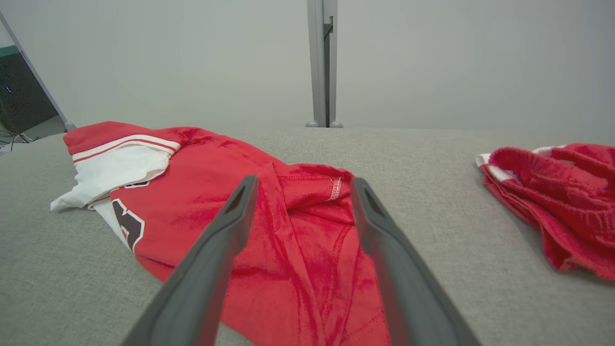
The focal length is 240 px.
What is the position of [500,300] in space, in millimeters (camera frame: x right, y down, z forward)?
(128, 85, 146)

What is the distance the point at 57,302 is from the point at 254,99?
59.1 cm

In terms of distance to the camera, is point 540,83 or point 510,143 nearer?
point 510,143

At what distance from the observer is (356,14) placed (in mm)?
508

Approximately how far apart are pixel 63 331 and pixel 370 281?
21.3 cm

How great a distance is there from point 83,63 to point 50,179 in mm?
644

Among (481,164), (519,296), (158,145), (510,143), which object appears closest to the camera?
(519,296)

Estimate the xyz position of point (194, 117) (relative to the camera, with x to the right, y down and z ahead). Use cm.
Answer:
(-35.7, -17.1, 74.8)

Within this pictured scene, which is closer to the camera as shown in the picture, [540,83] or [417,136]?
[417,136]

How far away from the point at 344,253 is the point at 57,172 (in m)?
0.41

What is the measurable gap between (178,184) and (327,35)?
50.3 cm

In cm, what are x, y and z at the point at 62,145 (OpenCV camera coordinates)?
(-44.6, -4.7, 41.1)

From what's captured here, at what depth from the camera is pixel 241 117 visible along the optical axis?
71.3cm

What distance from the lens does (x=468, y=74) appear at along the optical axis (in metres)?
0.53

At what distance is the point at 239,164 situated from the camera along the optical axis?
0.24 m

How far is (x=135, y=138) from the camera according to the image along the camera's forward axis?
0.28m

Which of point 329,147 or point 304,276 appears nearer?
point 304,276

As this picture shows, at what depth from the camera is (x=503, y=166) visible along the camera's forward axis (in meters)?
0.22

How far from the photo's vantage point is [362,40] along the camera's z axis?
535 millimetres

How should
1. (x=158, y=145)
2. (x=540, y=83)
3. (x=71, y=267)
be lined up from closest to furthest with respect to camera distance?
1. (x=71, y=267)
2. (x=158, y=145)
3. (x=540, y=83)

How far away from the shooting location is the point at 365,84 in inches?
23.25

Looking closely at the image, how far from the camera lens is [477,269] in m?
0.16

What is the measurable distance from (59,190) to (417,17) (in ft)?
2.24
